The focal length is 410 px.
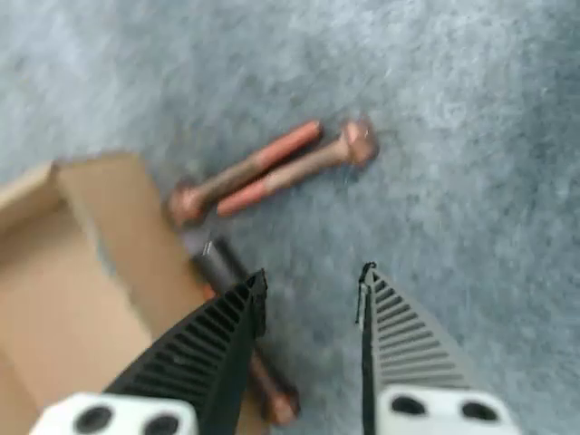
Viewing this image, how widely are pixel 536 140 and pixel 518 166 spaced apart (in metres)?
0.01

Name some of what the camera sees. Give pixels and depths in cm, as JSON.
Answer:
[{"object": "carpet", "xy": [471, 136], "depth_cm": 15.5}]

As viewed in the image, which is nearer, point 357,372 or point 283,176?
point 283,176

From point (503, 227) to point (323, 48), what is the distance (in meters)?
0.10

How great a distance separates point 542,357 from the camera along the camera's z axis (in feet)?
0.55

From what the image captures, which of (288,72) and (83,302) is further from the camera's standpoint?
(83,302)

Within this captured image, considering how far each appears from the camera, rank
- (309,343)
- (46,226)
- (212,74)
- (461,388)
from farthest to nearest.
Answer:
(46,226)
(309,343)
(212,74)
(461,388)

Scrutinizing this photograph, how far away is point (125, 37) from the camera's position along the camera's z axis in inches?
7.20

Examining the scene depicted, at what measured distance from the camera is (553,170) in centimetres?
15.0

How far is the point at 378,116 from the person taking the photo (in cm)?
16.2

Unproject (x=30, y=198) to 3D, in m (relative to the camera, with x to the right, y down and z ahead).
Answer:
(-0.105, -0.008, 0.167)

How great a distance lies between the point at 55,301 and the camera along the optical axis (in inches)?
9.15

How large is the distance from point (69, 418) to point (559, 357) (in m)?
0.18

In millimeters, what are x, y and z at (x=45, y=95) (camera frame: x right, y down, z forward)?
(-119, -59, 201)

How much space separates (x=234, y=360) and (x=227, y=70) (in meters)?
0.12

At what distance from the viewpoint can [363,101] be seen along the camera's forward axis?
0.16m

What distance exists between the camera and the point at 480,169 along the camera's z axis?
6.15 inches

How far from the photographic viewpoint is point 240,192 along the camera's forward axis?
18.0 cm
